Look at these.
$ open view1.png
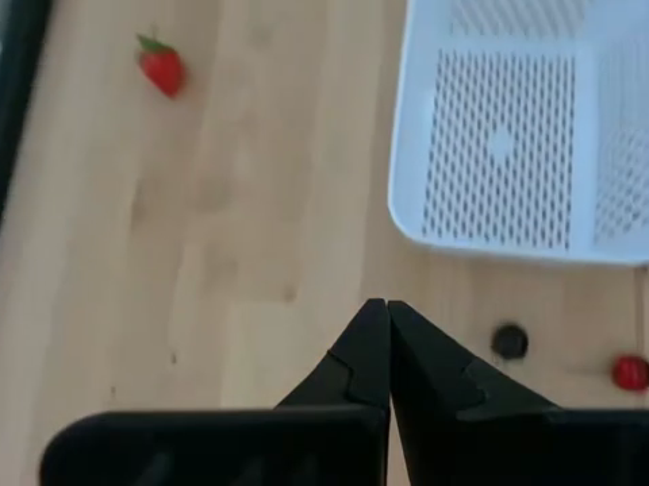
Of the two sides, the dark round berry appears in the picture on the right.
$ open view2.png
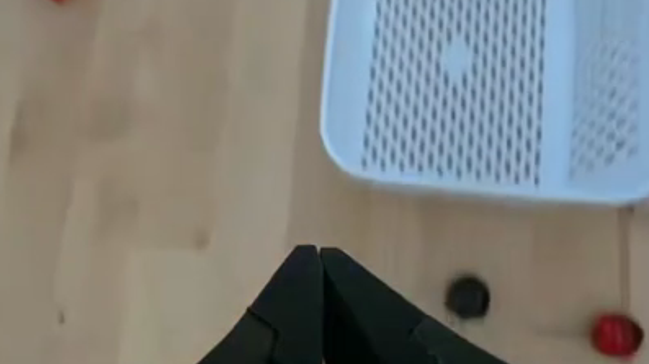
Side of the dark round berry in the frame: right.
